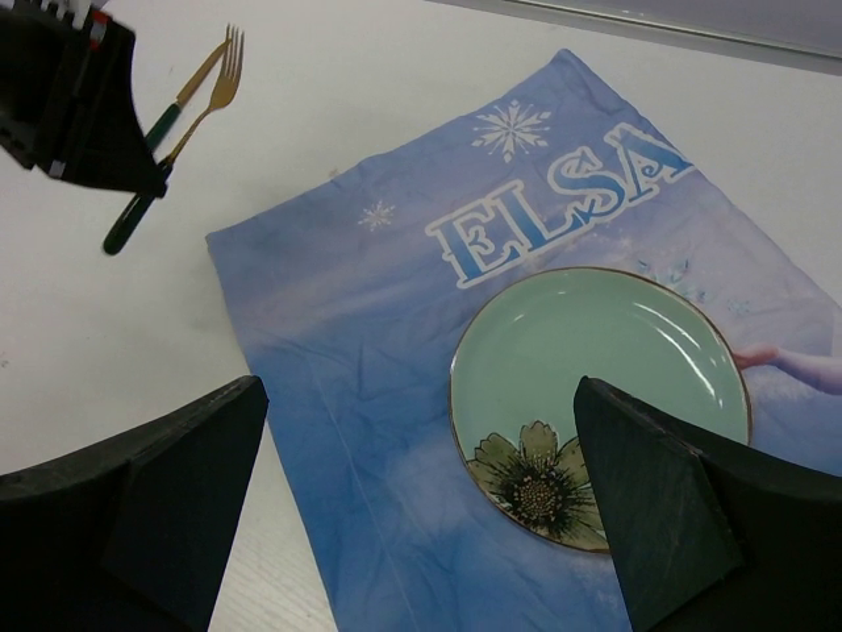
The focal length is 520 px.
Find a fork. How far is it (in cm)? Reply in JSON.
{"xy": [124, 227], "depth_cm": 39.1}
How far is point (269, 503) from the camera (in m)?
0.378
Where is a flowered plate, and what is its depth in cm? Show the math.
Location: (562, 325)
Endpoints: (477, 481), (697, 310)
Apparent size = √((697 − 477)² + (481 − 310)²) = 279 px
True size ≈ 19.6 cm
Depth = focal length × true size / apparent size = 520 × 19.6 / 279 = 36.5 cm
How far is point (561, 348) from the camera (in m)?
0.384
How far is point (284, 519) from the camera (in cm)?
37.1
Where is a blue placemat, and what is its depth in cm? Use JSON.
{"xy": [355, 283], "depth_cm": 44.2}
